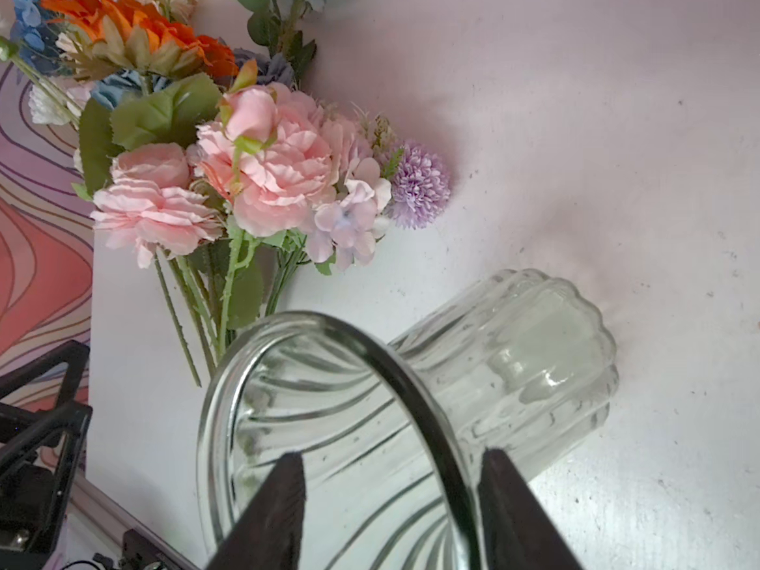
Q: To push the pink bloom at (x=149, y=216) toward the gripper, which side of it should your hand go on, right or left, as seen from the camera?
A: left
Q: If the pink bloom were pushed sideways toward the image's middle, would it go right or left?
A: right
